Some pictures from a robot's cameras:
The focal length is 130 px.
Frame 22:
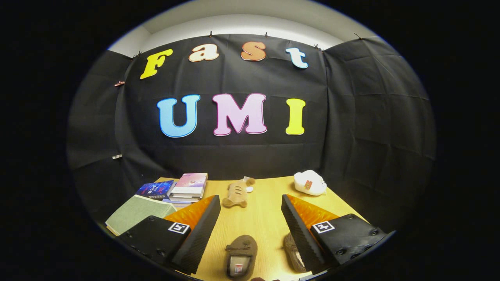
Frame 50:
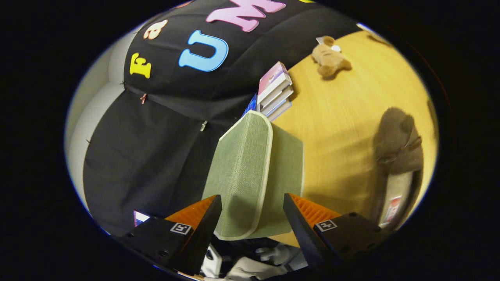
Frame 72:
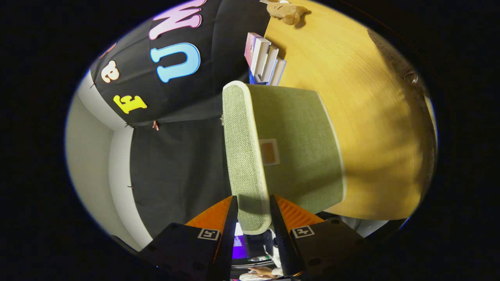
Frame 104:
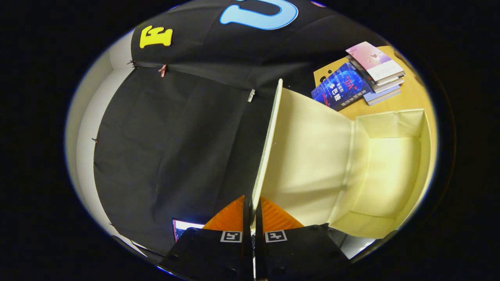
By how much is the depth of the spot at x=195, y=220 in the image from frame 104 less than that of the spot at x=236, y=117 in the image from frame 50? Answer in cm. 48.2 cm.
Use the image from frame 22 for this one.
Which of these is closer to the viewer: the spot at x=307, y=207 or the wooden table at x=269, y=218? The spot at x=307, y=207.
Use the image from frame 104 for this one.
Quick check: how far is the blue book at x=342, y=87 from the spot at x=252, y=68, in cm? 58.9 cm.
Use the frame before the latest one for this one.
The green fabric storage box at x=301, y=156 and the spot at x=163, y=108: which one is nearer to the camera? The green fabric storage box at x=301, y=156.
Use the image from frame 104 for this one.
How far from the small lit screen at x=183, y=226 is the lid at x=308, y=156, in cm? 69.7 cm.
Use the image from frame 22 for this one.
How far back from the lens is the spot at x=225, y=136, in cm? 83.5 cm.
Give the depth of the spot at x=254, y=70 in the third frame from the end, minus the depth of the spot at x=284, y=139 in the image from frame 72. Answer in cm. 47.7 cm.
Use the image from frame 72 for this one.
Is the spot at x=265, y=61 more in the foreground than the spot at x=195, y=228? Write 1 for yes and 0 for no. 0
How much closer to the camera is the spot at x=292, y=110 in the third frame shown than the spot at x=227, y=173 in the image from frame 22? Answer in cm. 69.0 cm.
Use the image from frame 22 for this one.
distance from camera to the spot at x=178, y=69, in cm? 65.3 cm.
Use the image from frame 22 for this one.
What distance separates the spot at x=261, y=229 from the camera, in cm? 37.9 cm.
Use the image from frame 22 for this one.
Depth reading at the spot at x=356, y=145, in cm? 73.6 cm.
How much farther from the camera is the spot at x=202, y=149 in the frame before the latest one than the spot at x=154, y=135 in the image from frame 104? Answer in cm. 41.5 cm.
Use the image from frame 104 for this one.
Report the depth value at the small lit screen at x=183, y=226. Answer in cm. 45.8 cm.
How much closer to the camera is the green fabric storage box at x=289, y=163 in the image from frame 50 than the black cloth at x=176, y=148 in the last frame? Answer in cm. 39.7 cm.
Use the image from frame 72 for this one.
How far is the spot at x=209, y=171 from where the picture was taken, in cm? 98.2 cm.
